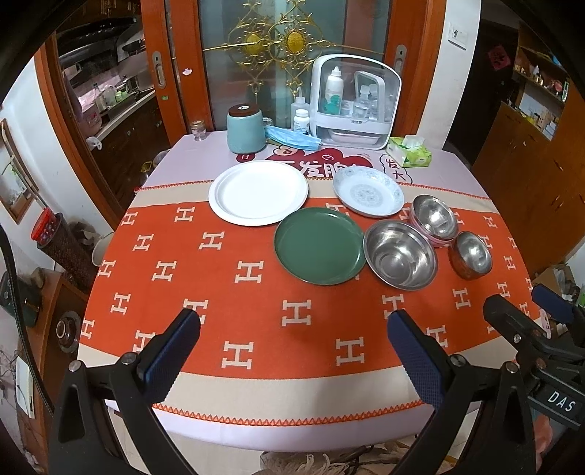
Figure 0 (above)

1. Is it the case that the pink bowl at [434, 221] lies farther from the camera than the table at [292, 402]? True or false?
True.
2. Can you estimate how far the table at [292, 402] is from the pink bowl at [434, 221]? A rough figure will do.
46 cm.
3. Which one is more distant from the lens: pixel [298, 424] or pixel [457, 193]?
Pixel [457, 193].
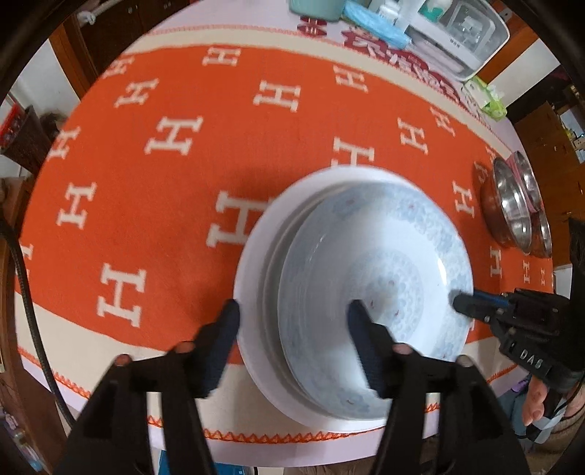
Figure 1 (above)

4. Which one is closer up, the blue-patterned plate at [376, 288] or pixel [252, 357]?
Pixel [252, 357].
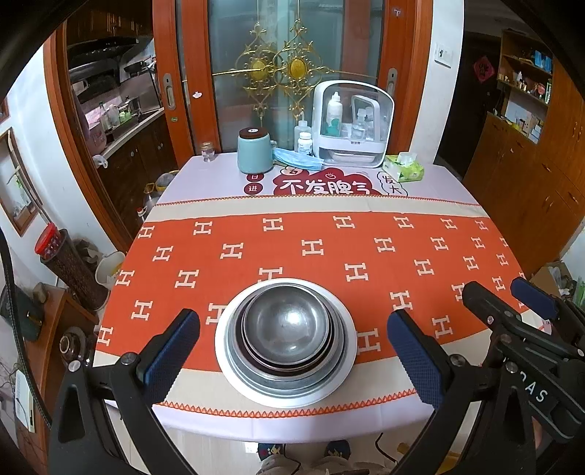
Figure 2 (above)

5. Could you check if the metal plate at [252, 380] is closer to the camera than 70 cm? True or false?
True.
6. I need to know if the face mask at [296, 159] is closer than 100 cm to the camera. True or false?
True.
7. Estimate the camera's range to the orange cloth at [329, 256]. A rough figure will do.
47 cm.
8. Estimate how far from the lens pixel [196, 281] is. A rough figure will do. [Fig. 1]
15 cm.
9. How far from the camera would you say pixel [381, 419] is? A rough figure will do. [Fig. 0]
25 cm.
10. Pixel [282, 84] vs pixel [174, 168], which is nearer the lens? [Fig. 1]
Pixel [174, 168].
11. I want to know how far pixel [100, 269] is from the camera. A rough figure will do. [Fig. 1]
13 cm.
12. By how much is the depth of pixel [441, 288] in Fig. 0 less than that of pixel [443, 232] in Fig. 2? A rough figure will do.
16 cm.
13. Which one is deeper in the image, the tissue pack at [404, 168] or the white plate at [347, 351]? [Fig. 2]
The tissue pack.
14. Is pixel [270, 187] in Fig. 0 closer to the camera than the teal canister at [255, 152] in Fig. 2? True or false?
True.
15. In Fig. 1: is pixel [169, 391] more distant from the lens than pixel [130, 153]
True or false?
False.
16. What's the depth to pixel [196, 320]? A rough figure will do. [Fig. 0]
11 cm.
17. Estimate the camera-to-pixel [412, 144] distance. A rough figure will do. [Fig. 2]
79 cm.
